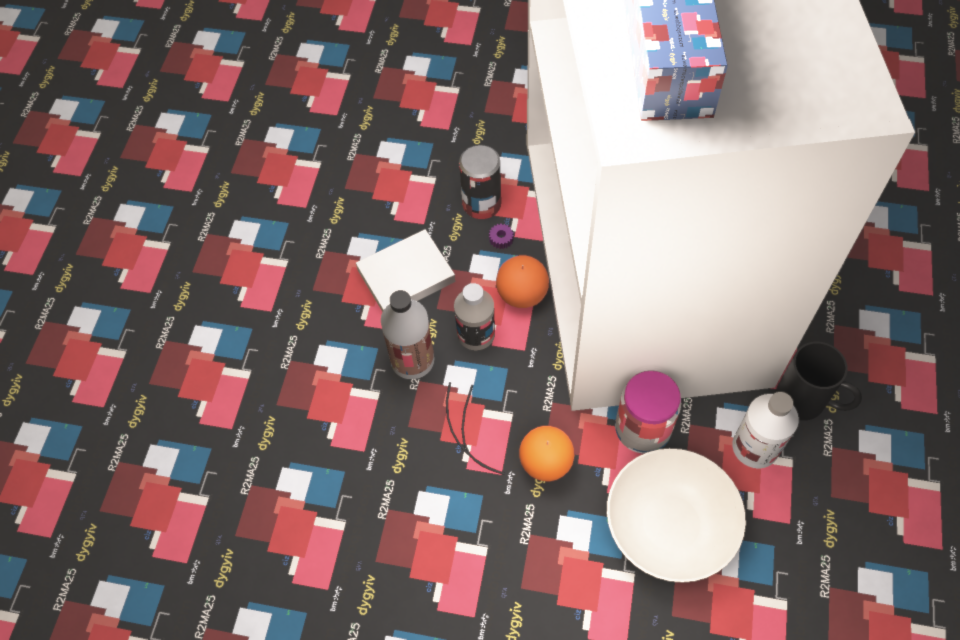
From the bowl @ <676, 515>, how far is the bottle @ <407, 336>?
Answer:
Roughly 0.46 m in a straight line.
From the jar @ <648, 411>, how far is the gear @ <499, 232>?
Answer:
Roughly 0.44 m in a straight line.
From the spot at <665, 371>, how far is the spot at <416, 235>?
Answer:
Roughly 0.48 m in a straight line.
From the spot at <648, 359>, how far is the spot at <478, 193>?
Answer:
Roughly 0.42 m in a straight line.
